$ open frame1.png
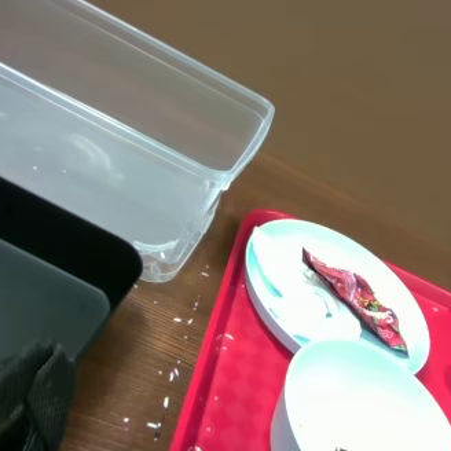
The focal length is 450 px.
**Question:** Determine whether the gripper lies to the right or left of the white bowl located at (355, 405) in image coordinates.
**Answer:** left

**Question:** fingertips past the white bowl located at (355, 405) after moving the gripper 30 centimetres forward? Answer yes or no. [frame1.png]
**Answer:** Yes

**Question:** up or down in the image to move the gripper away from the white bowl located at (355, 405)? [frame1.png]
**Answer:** up

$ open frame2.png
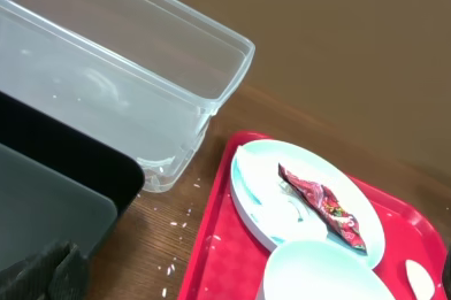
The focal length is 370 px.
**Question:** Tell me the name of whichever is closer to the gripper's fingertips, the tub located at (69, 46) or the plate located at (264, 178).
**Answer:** tub

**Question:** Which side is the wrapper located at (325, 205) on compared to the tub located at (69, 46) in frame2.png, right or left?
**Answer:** right

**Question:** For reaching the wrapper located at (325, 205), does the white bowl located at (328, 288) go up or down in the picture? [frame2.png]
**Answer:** up

